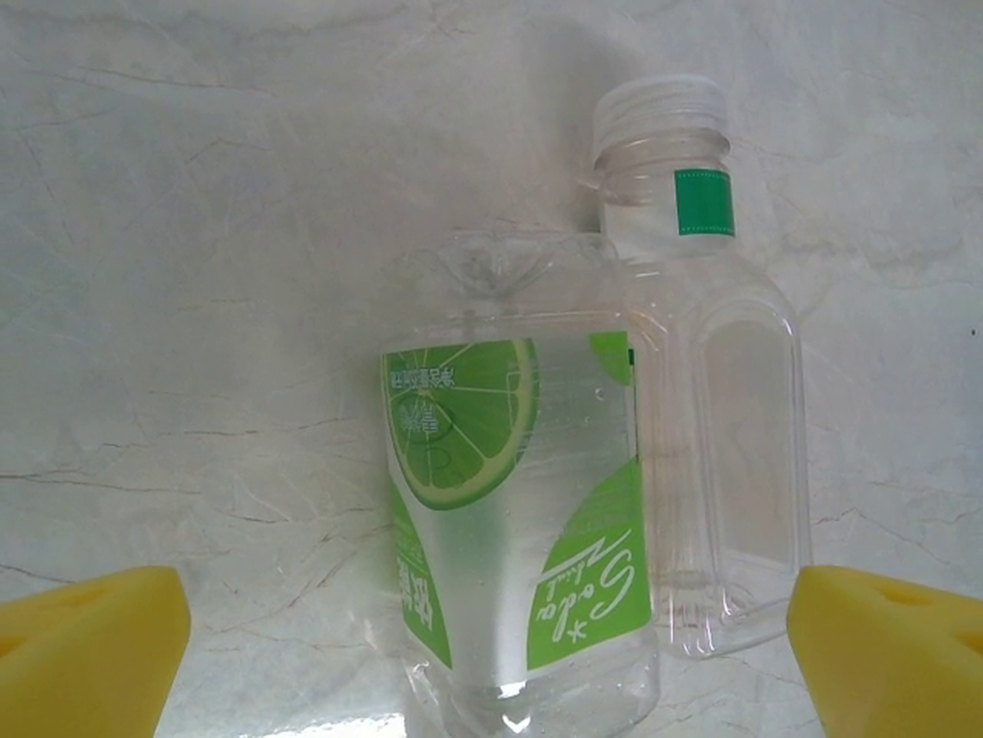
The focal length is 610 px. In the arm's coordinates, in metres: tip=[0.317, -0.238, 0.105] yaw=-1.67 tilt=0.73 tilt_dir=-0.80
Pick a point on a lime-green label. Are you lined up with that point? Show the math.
Lime-green label: at (515, 523)
Where the gripper would land if lowered straight down: (333, 521)
Error right in the image: about 0.024 m
Error up in the image: about 0.005 m
Image right, in the arm's axes = (cos(yaw), sin(yaw)) = (cos(-1.67), sin(-1.67)) = (-0.099, -0.995)
Image up, in the arm's axes = (-sin(yaw), cos(yaw)) = (0.995, -0.099)
Move = error right * image right + error up * image up = 0.024 * (-0.099, -0.995) + 0.005 * (0.995, -0.099) = (0.003, -0.024) m
Goal = tip + move = (0.317, -0.238) + (0.003, -0.024) = (0.320, -0.262) m
Length of the move = sqrt(0.003^2 + (-0.024)^2) = 0.024 m
Lined up (within 0.02 m)? 0.024 >= 0.02, so no
